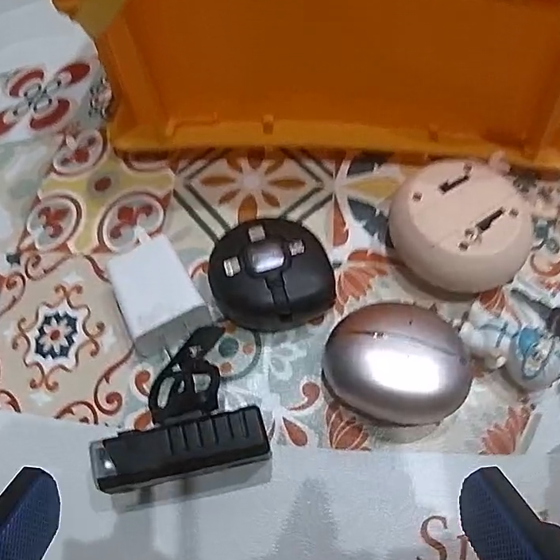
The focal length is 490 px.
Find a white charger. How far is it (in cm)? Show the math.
Position in the image: (155, 295)
Opposite edges: (122, 316), (188, 275)
Span in pixels = sqrt((188 - 122)^2 + (316 - 275)^2) = 78 px
Real span ≈ 3.5 cm
Depth = focal length * real span / span in pixels = 490 * 3.5 / 78 = 22.0 cm
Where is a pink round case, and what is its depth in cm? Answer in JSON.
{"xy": [461, 235], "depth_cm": 20.1}
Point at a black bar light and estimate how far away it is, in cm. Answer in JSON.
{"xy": [183, 457], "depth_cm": 18.0}
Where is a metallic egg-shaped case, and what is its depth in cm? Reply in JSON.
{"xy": [395, 362], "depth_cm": 18.7}
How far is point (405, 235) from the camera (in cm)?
21.3
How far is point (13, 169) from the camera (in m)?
0.292
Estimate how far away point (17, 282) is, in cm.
25.3
